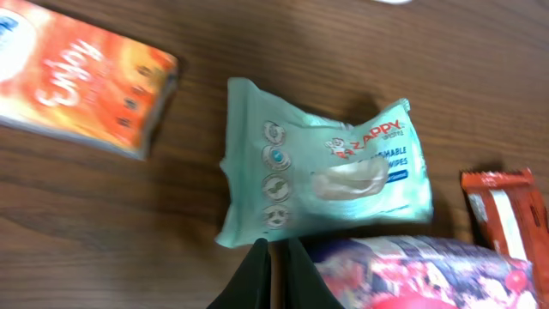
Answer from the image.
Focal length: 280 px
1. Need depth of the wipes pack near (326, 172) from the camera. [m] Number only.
0.135
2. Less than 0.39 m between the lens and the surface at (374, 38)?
yes
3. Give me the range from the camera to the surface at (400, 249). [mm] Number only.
121
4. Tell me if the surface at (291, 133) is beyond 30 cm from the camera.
no
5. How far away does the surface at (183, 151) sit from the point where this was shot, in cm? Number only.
15.0
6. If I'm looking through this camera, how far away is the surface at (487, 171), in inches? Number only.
8.4
